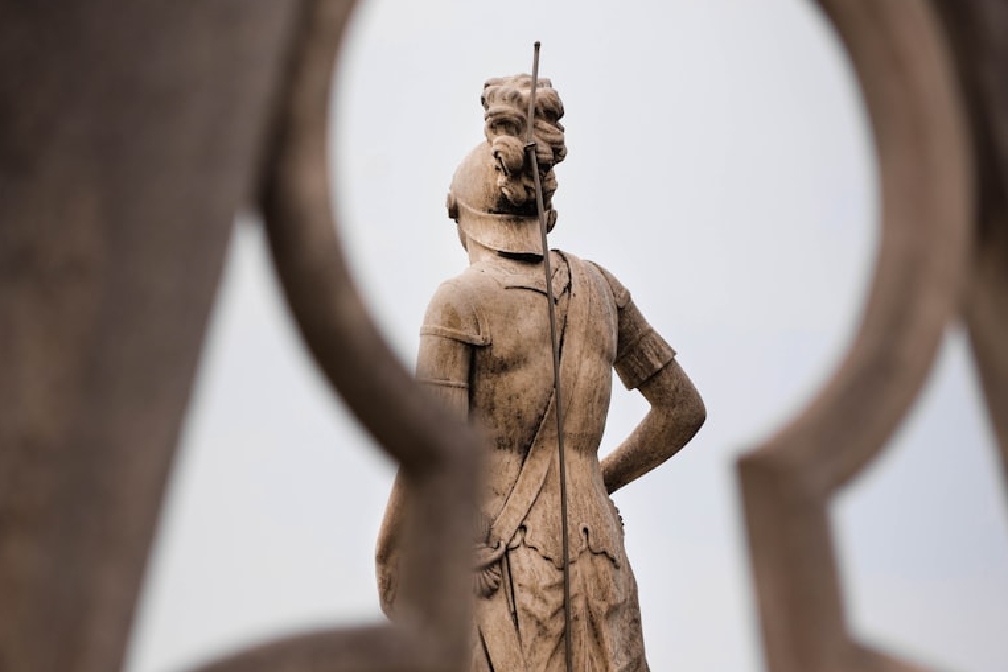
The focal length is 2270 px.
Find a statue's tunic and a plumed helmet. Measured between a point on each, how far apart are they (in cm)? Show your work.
Statue's tunic: pixel (530, 518), depth ≈ 467.4 cm
Plumed helmet: pixel (490, 206), depth ≈ 490.1 cm
Difference in the image plane ≈ 66.4 cm
Depth difference = 490.1 − 467.4 = 22.7 cm
Total distance = √(difference in the image plane² + depth difference²) = √(66.4² + 22.7²) = 70.2 cm
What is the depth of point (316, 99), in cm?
294.2
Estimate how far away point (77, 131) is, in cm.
286.7
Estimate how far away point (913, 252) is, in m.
3.032
